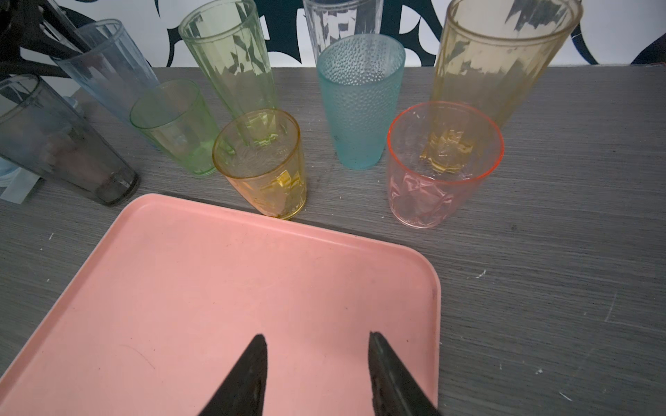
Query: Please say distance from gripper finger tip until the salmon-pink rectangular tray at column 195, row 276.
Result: Approx. 0.210 m
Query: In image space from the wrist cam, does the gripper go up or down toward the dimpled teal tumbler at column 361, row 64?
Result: Up
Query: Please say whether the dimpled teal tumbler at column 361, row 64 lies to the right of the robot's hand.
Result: Yep
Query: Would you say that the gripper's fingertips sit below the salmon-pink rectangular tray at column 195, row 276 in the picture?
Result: Yep
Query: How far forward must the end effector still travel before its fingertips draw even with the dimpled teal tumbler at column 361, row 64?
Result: Approx. 0.214 m
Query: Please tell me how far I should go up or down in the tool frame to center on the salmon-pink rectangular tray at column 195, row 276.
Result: 0.088 m down
